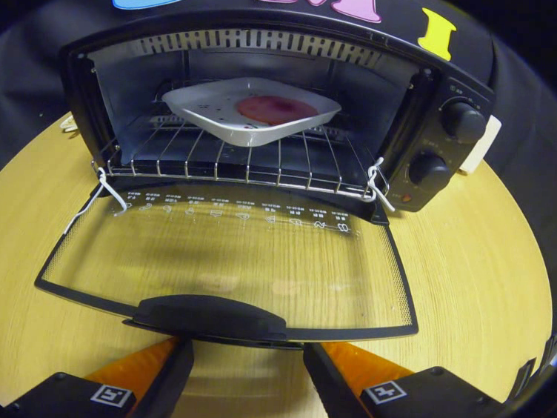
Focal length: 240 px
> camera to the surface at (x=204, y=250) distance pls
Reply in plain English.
Roughly 19.0 centimeters.
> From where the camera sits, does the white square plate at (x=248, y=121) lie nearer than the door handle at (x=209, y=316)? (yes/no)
No
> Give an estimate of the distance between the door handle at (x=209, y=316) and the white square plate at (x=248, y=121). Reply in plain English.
Close to 16.7 centimeters.
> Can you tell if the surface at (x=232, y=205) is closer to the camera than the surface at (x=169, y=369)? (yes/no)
No
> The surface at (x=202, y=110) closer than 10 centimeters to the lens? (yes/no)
No
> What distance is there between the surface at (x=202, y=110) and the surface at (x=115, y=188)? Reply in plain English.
I'd say 12.0 centimeters.
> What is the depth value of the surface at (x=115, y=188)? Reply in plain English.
It's 19.8 centimeters away.
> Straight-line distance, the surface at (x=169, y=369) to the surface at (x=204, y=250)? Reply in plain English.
11.8 centimeters or so.
